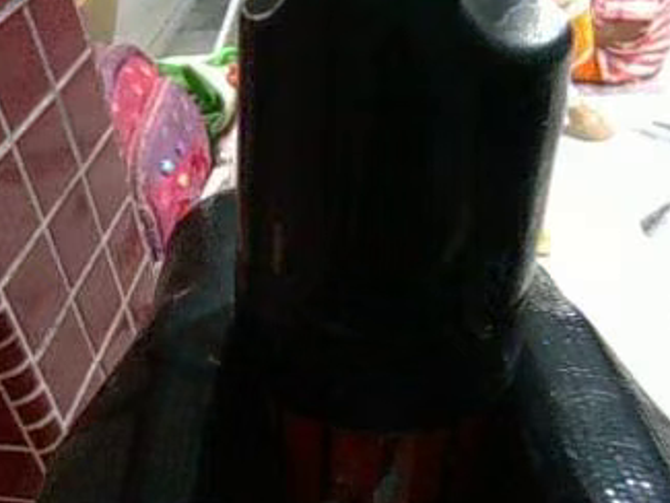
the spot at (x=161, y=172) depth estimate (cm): 76.2
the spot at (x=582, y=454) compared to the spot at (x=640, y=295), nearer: spot at (x=582, y=454)
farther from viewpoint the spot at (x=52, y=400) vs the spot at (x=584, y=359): spot at (x=52, y=400)
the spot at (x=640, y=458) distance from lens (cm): 5.9
